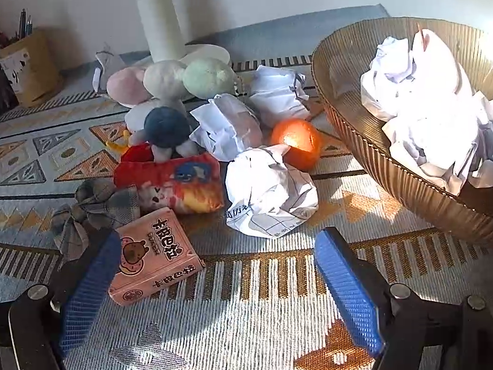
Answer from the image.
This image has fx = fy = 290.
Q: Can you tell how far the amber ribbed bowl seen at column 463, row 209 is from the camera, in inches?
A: 3.2 in.
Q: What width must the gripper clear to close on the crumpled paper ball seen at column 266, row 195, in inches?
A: 2.3 in.
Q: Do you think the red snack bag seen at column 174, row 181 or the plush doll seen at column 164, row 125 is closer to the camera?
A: The red snack bag.
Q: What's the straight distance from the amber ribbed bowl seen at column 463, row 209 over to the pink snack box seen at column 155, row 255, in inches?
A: 6.2 in.
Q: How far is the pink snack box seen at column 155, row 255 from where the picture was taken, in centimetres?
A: 15.9 cm.
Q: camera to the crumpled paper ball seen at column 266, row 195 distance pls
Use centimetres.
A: 17.0 cm.
